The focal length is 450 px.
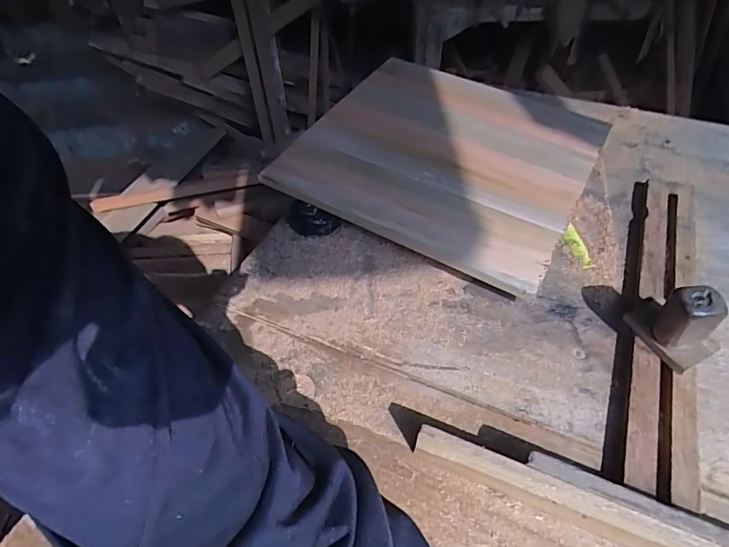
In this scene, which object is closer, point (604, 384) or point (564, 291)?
point (604, 384)

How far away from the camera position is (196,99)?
229.2 cm

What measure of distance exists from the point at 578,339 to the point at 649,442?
11.7 centimetres

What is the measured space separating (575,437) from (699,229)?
1.102 feet

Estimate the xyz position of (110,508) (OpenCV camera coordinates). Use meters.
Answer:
(-0.087, 0.080, 0.155)

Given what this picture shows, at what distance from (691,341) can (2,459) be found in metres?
0.505

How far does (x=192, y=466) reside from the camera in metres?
0.166

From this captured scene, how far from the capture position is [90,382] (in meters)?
0.156

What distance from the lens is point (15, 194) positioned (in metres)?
0.159

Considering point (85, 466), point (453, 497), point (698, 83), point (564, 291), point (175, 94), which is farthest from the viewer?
point (175, 94)

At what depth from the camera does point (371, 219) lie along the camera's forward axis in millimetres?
542

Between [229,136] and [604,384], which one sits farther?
[229,136]

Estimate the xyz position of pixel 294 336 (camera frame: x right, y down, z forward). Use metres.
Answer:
(-0.075, 0.068, 0.492)

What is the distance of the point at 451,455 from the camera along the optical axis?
1.214 feet

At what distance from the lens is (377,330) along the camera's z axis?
0.491 meters

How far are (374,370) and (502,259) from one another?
18.5 cm

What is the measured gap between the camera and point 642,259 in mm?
523

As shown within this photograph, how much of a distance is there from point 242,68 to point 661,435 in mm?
2422

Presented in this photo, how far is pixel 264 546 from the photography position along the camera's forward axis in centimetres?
16.4

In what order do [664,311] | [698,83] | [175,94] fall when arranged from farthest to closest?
[175,94]
[698,83]
[664,311]

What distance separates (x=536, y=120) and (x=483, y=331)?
35.2 cm

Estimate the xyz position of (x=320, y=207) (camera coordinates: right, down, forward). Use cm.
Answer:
(-5.5, -8.3, 57.1)

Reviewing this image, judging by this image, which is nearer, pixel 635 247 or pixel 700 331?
pixel 700 331
